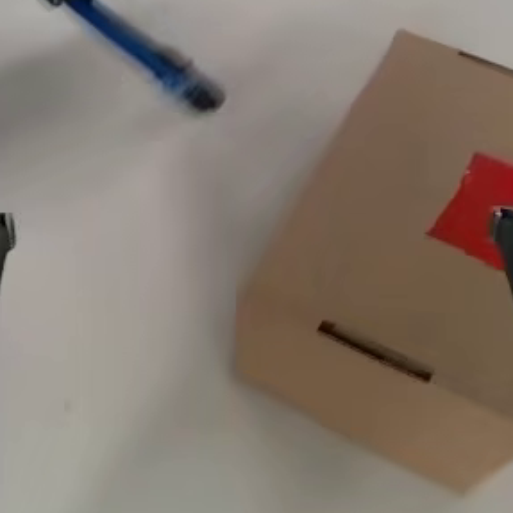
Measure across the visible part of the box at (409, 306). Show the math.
True size ≈ 15.8 cm
Endpoints: (361, 444), (495, 63)
Apparent size = √((495 − 361)² + (444 − 63)²) = 404 px
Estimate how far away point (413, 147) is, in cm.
25.9
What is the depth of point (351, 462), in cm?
24.1
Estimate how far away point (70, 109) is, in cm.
34.1
